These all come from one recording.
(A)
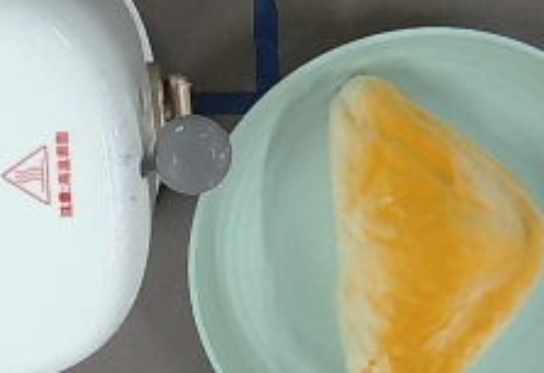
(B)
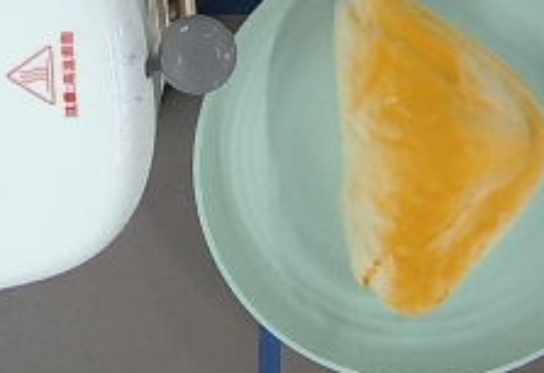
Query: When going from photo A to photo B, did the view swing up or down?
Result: Down.
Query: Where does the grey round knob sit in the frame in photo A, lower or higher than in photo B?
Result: Lower.
